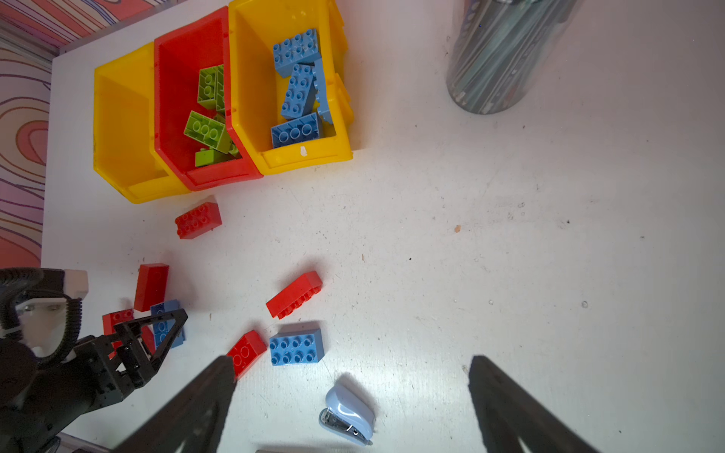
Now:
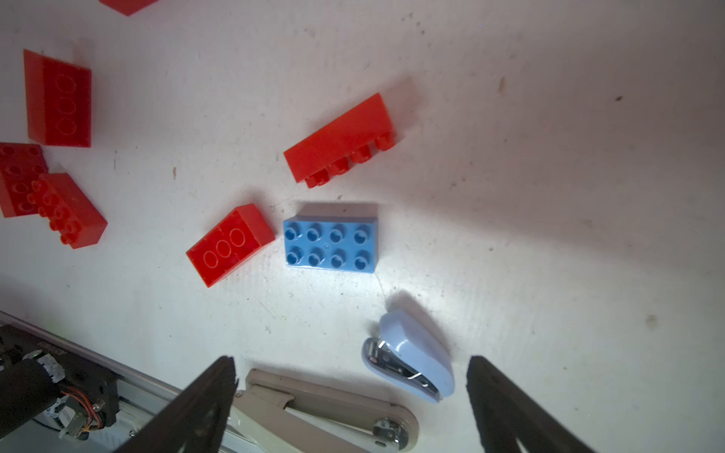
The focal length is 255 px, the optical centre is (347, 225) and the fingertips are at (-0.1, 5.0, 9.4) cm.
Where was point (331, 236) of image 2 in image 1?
[293, 344]
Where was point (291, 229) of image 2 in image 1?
[273, 343]
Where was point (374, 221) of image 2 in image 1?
[317, 331]
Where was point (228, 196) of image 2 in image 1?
[240, 327]
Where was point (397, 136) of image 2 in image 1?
[321, 285]
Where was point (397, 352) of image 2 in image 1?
[336, 412]
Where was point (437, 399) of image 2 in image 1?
[365, 443]
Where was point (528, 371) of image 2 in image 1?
[418, 415]
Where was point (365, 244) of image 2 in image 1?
[310, 345]
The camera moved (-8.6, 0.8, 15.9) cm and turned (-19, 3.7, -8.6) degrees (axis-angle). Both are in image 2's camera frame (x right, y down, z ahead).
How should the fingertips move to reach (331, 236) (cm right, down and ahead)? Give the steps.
In image 1: (293, 344)
Lens distortion: small
With the camera's turn undone = (293, 344) rotated by (19, -3.7, 8.6) degrees = (271, 244)
Shift in x = 271 - 331 = -60 px
Pixels from centre = 271 - 347 = -76 px
Depth = (focal length * move right - pixels from centre * move ahead) / shift = (255 * (-8.6) - (-76) * 15.9) / (-60) = (-2193 - (-1208.4)) / (-60) = -984.6 / (-60) = 16.4 cm
Right of the camera = (x - centre x) * depth / focal length = (331 - 347) * 16.4 / 255 = -1.0 cm
Down from the camera = (y - centre y) * depth / focal length = (236 - 225) * 16.4 / 255 = 0.7 cm
From the fingertips = (right, down, depth) - fingertips = (-1.0, 0.7, 16.4) - (-0.1, 5.0, 9.4) = (-0.9, -4.3, 7.0) cm
Is that point where the fingertips would close? no
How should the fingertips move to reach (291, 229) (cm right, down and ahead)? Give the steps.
In image 1: (273, 343)
Lens distortion: small
With the camera's turn undone = (273, 343) rotated by (19, -3.7, 8.6) degrees = (252, 240)
Shift in x = 252 - 291 = -39 px
Pixels from centre = 252 - 347 = -95 px
Depth = (focal length * move right - pixels from centre * move ahead) / shift = (255 * (-8.6) - (-95) * 15.9) / (-39) = (-2193 - (-1510.5)) / (-39) = -682.5 / (-39) = 17.5 cm
Right of the camera = (x - centre x) * depth / focal length = (291 - 347) * 17.5 / 255 = -3.8 cm
Down from the camera = (y - centre y) * depth / focal length = (229 - 225) * 17.5 / 255 = 0.3 cm
From the fingertips = (right, down, depth) - fingertips = (-3.8, 0.3, 17.5) - (-0.1, 5.0, 9.4) = (-3.7, -4.7, 8.1) cm
Is that point where the fingertips would close? no
